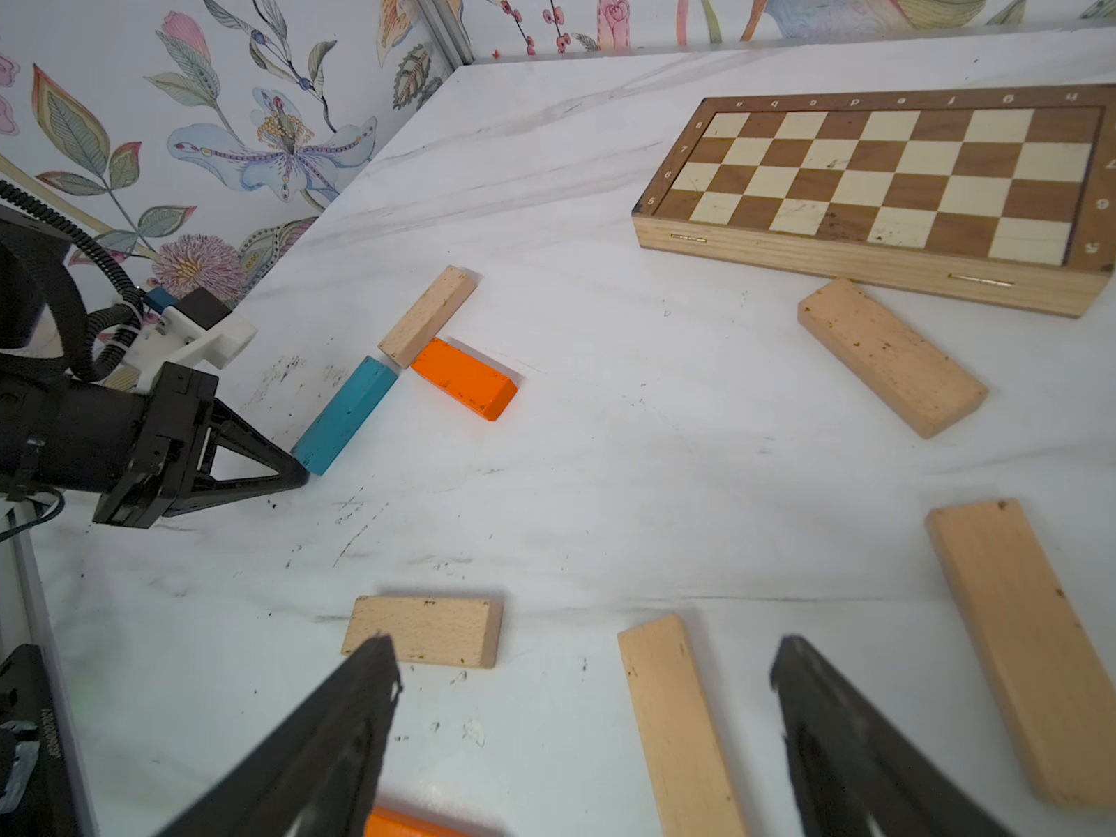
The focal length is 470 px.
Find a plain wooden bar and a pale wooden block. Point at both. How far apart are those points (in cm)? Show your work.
Plain wooden bar: at (680, 724), depth ≈ 18.6 cm
Pale wooden block: at (429, 314), depth ≈ 37.6 cm
Offset across the image ≈ 24.5 cm
Depth offset = 37.6 - 18.6 = 19.0 cm
Straight-line distance = sqrt(offset across the image^2 + depth offset^2) = sqrt(24.5^2 + 19.0^2) = 31.0 cm
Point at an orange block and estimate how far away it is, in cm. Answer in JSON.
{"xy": [464, 380], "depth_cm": 32.6}
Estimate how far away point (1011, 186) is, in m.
0.234
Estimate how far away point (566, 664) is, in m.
0.225
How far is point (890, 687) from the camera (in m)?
0.180
